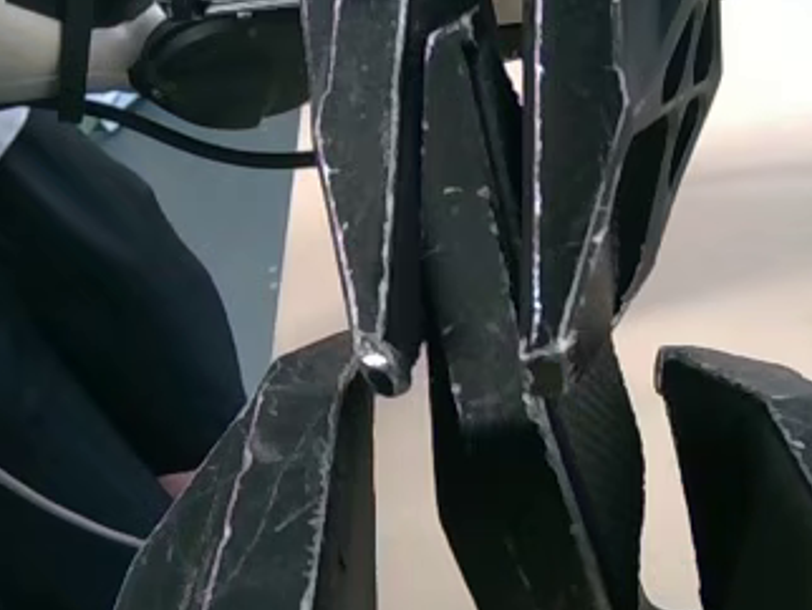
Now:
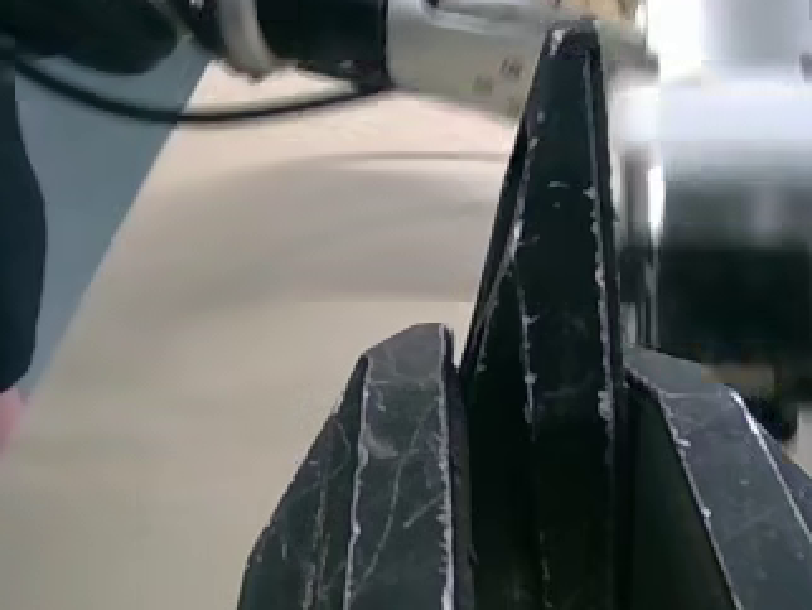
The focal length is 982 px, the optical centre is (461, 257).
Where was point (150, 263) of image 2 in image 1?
hidden
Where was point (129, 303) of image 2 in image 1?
hidden
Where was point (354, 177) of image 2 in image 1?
hidden
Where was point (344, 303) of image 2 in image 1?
hidden
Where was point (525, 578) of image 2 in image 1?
on the gripper
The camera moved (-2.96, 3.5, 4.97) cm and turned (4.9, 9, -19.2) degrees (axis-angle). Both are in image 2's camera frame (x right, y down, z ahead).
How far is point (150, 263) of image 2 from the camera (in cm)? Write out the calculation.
In image 1: hidden, so can't triangulate
Depth ≈ 32.9 cm
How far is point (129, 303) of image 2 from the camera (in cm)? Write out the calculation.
In image 1: hidden, so can't triangulate
Depth ≈ 31.5 cm
